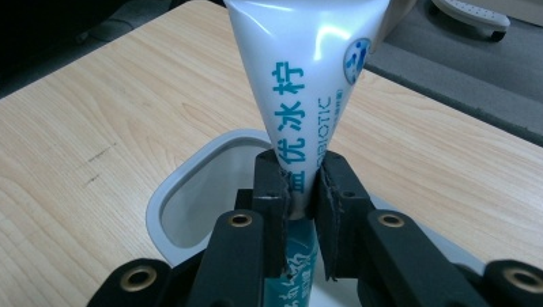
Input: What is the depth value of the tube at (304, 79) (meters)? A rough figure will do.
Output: 0.07 m
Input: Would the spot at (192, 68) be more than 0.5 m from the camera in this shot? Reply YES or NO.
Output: NO
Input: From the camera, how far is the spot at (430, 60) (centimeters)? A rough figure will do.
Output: 136 cm
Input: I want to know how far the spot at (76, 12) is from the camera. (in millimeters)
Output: 1226 mm
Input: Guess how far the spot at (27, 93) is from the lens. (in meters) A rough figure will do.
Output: 0.33 m
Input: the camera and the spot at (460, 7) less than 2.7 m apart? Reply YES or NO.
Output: YES
